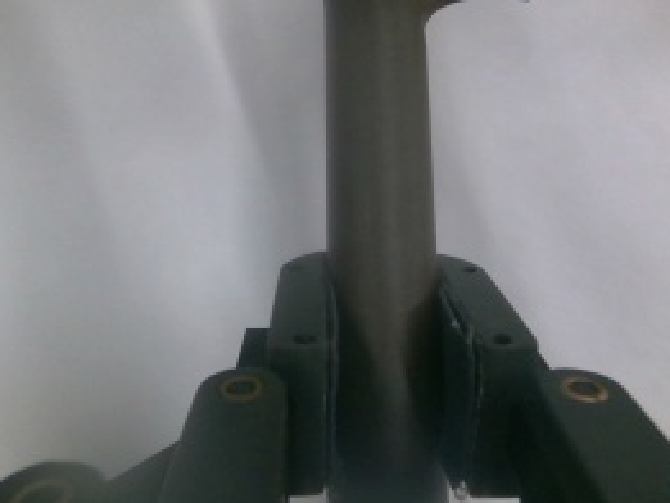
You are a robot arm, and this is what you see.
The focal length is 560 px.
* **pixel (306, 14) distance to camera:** 175 millimeters.
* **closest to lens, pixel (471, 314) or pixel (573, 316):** Pixel (471, 314).
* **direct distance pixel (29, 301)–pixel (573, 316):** 137 millimeters.
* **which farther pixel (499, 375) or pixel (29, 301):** Pixel (29, 301).
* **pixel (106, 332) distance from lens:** 133 millimeters.
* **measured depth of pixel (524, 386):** 69 millimeters.
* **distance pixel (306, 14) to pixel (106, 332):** 112 millimeters.
